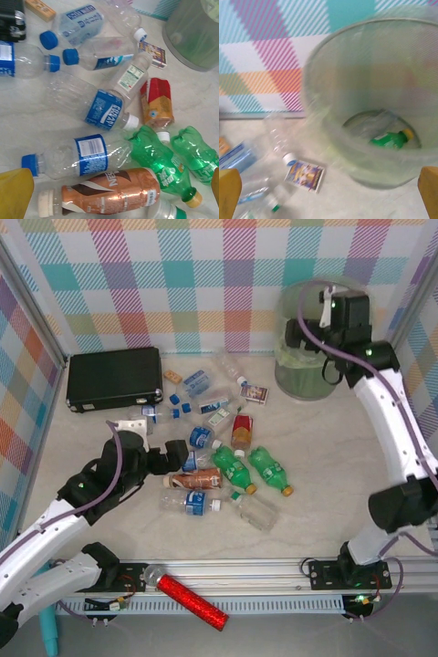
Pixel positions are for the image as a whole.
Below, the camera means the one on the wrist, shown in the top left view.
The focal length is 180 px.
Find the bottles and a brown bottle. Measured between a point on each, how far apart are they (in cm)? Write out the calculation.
Bottles: at (91, 155), depth ≈ 24.8 cm
Brown bottle: at (109, 196), depth ≈ 23.5 cm
Gap in the image plane ≈ 5.7 cm
Depth gap = 24.8 - 23.5 = 1.3 cm
Total distance = √(gap in the image plane² + depth gap²) = √(5.7² + 1.3²) = 5.8 cm
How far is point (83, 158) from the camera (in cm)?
24.3
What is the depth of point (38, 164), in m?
0.237
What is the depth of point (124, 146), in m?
0.275
